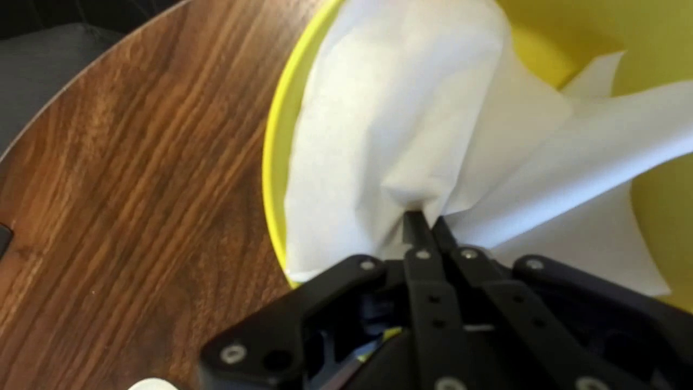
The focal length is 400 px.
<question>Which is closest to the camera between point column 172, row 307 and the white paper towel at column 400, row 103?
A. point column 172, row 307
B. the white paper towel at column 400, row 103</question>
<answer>B</answer>
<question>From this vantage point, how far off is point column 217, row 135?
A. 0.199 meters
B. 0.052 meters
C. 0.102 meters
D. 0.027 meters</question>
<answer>A</answer>
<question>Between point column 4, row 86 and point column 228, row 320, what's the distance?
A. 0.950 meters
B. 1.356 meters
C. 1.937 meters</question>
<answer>A</answer>
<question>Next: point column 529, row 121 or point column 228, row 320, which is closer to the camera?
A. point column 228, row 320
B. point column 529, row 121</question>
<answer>B</answer>
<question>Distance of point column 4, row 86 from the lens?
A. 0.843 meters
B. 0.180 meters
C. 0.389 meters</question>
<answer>A</answer>
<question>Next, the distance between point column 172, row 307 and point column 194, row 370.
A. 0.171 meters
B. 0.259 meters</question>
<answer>A</answer>
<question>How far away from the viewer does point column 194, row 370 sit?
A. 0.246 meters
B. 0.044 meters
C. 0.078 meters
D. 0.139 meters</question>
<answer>C</answer>
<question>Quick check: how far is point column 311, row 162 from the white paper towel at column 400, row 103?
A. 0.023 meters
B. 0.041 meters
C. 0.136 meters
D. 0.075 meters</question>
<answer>B</answer>
